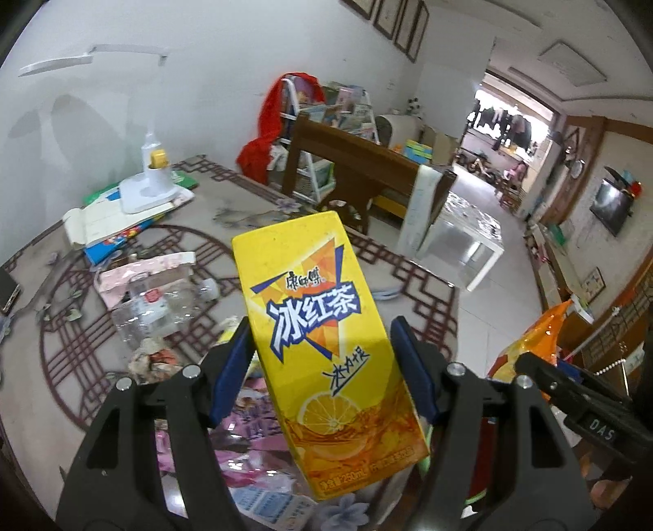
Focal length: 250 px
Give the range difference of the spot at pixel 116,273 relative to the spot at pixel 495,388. About 224 mm further away.
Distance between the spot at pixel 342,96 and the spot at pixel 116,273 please Roughly 1385 mm in a straight line.
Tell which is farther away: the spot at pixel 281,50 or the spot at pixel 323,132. The spot at pixel 281,50 is the farther one.
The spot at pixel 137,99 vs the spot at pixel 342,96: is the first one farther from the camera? No.
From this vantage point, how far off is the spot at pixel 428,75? I'd estimate 2464 mm.
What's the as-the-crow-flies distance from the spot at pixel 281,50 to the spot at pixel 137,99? About 622 mm, straight-line.
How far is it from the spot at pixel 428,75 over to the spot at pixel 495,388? approx 3651 mm
